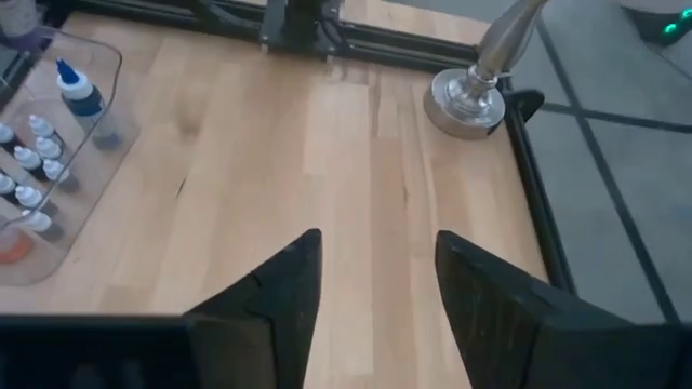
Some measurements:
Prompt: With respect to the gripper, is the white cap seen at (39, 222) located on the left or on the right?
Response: Left.

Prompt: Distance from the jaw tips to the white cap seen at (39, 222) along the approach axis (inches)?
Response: About 8.5in.

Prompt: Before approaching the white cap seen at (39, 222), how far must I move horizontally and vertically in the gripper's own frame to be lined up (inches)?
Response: Left by 12.4in / down by 3.6in.

